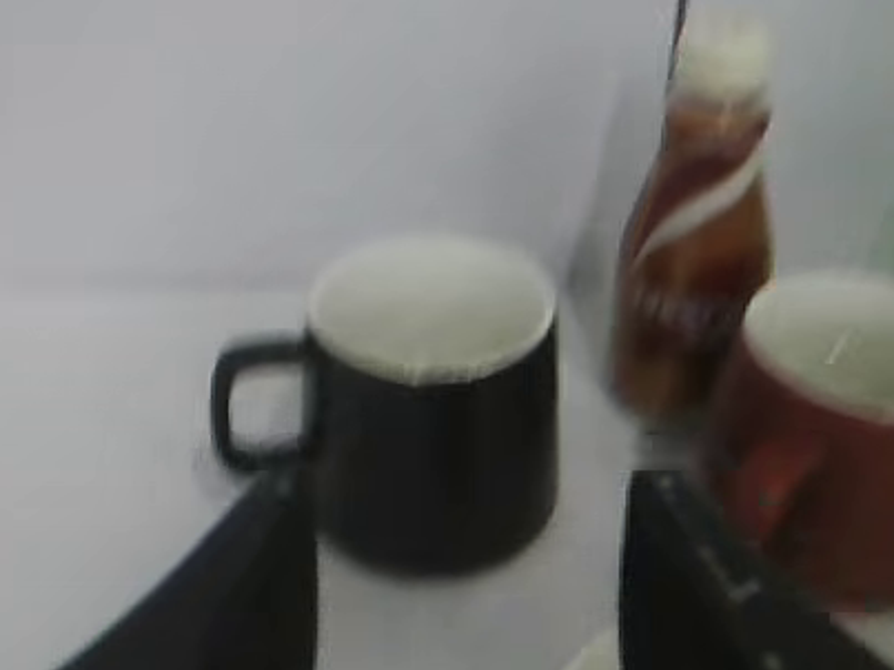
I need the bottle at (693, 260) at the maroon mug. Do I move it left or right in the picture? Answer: right
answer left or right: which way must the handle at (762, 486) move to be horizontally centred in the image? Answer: left
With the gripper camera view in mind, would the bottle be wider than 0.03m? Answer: yes
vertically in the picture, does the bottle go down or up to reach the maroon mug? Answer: down
